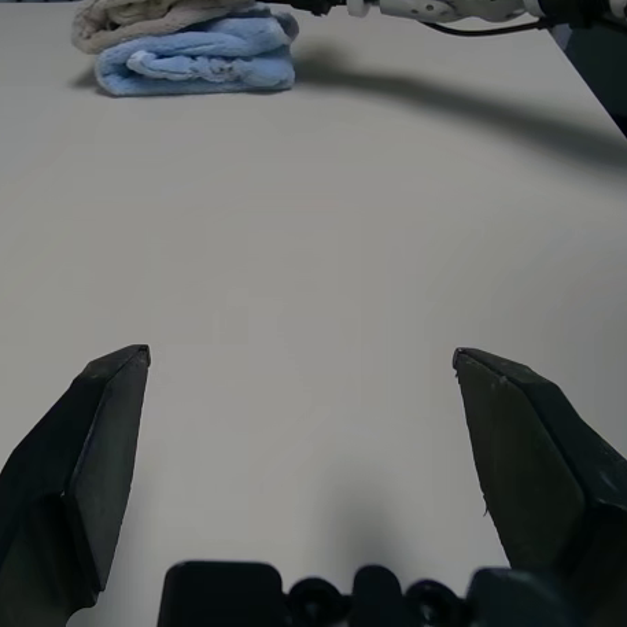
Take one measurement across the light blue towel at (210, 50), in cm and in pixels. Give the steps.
Real size ≈ 16.6 cm
Edges: (101, 55), (289, 47)
Size in the image = √((289 − 101)² + (55 − 47)²) = 188 px
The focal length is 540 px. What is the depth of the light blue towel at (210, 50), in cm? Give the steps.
Distance = focal length × real size / size in the image = 540 × 16.6 / 188 = 47.7 cm
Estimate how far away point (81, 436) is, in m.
0.084
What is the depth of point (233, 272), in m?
0.285
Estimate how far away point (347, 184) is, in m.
0.353
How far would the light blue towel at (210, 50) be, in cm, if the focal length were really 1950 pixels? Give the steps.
Distance = focal length × real size / size in the image = 1950 × 16.6 / 188 = 172.2 cm
